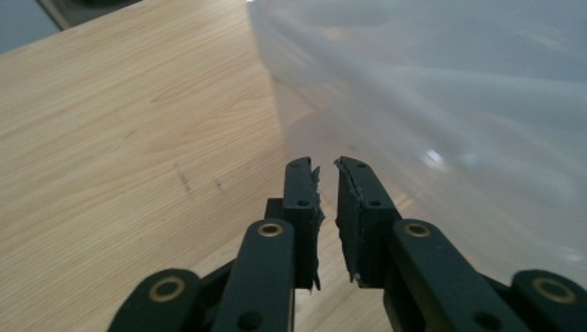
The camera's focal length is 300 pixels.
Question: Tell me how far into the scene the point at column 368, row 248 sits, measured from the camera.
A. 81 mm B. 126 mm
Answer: A

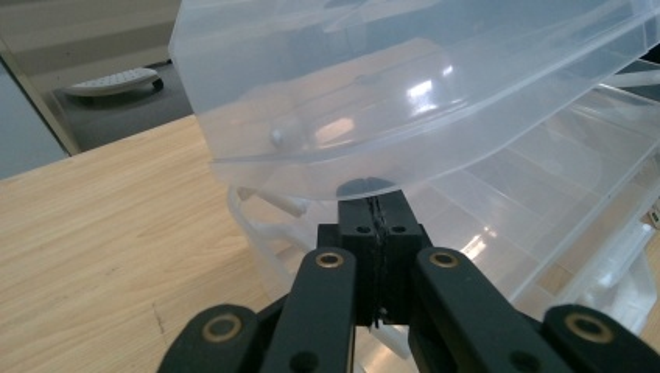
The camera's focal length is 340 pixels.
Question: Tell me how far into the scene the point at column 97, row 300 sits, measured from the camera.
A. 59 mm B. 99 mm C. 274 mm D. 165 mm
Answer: C

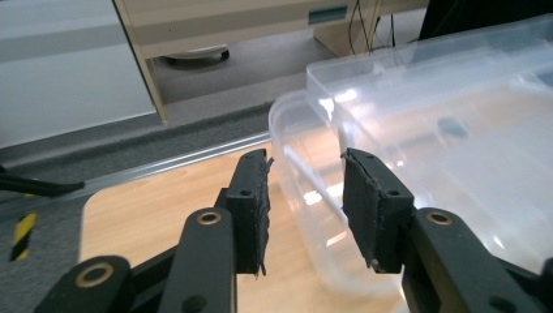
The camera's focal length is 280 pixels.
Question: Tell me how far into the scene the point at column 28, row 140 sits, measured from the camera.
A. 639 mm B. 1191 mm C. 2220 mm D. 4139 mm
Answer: B

